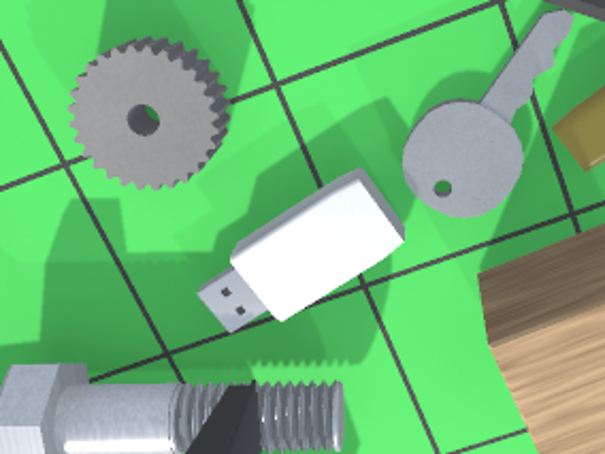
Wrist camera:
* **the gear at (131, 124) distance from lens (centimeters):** 17
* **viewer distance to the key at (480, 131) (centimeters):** 17
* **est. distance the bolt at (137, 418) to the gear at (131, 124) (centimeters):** 6
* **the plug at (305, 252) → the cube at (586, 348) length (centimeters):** 6
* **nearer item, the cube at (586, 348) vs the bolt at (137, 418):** cube
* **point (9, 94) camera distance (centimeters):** 19
